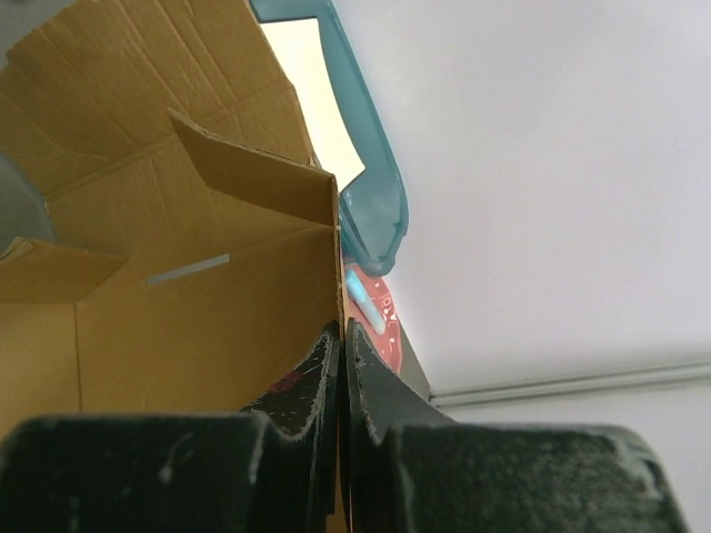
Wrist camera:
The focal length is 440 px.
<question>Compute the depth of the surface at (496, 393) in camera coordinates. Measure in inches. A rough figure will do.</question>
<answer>Looks like 31 in.</answer>
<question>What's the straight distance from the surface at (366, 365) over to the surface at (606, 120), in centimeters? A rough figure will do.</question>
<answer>Just about 59 cm.</answer>
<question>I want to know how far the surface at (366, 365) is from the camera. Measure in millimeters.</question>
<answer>Approximately 102 mm.</answer>
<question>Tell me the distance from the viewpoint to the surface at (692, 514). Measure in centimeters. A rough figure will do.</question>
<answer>52 cm, roughly.</answer>
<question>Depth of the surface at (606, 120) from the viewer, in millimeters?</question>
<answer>It's about 550 mm away.</answer>
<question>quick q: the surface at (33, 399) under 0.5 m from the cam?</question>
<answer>yes</answer>
